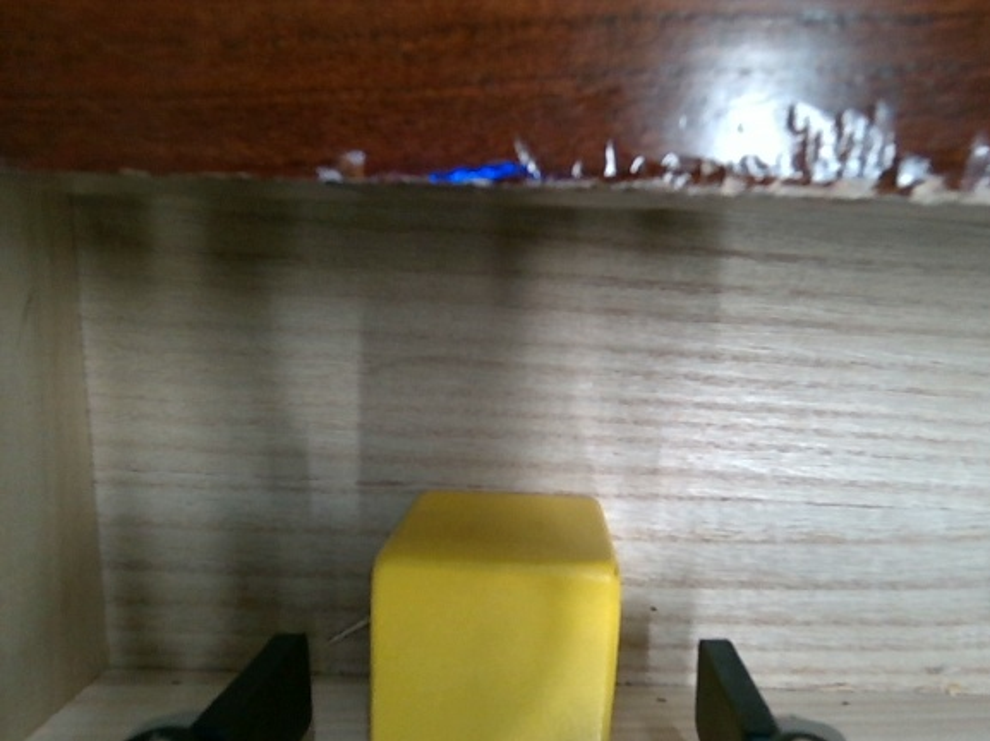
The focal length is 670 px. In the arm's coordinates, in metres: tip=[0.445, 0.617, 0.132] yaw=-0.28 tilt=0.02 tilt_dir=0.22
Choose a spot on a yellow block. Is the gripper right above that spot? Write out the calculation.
Yellow block: pixel (495, 640)
Going straight down, the gripper lands at: (509, 655)
Offset right in the image ~ -0.002 m
Offset up in the image ~ 0.017 m
Image right, in the arm's axes = (cos(yaw), sin(yaw)) = (cos(-0.28), sin(-0.28)) = (0.961, -0.276)
Image up, in the arm's axes = (-sin(yaw), cos(yaw)) = (0.276, 0.961)
Move = offset right * image right + offset up * image up = -0.002 * (0.961, -0.276) + 0.017 * (0.276, 0.961) = (0.003, 0.017) m
New position = tip + move = (0.445, 0.617) + (0.003, 0.017) = (0.448, 0.634) m
Length of the move = sqrt(0.003**2 + 0.017**2) = 0.017 m
Lined up (within 0.02 m)? 0.017 < 0.02, so yes
